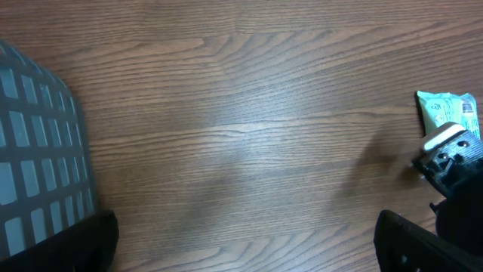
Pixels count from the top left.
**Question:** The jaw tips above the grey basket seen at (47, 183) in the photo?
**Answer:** no

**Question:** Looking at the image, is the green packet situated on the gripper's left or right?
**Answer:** right

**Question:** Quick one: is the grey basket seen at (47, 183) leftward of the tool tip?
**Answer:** yes

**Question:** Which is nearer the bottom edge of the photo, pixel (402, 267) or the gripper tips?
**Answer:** pixel (402, 267)

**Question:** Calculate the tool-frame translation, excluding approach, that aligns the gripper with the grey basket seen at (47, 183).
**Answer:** left: 0.158 m and down: 0.050 m

